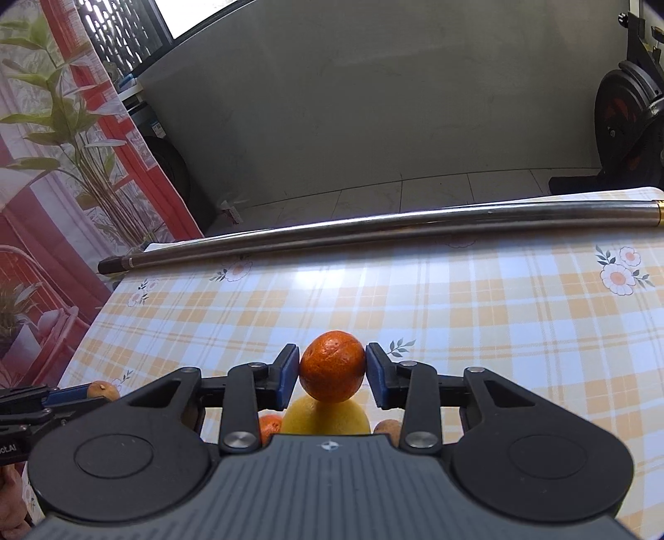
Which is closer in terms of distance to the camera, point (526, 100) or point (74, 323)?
point (74, 323)

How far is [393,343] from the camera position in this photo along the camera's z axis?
237 mm

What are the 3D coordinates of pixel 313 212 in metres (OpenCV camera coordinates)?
(-0.078, -0.282, 1.385)

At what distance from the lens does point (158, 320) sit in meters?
0.367

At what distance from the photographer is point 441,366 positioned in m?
0.207

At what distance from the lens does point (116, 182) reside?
0.722 meters

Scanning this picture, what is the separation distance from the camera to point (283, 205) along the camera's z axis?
1.525 metres

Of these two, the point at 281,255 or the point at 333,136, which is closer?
the point at 281,255

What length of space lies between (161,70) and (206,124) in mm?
397

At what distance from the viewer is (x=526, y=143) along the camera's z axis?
1.009m

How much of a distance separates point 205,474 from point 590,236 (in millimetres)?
342

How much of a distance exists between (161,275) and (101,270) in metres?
0.265

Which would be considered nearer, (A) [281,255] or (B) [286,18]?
(A) [281,255]

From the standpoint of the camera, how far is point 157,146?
1.259m

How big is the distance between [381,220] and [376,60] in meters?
0.989

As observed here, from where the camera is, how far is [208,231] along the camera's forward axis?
1.586m

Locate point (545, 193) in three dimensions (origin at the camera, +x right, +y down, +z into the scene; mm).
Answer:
(836, -313, 962)

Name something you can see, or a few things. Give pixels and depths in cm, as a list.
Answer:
- checked tablecloth (477, 299): 23.5 cm
- yellow lemon (328, 418): 15.9 cm
- mandarin (332, 366): 12.7 cm
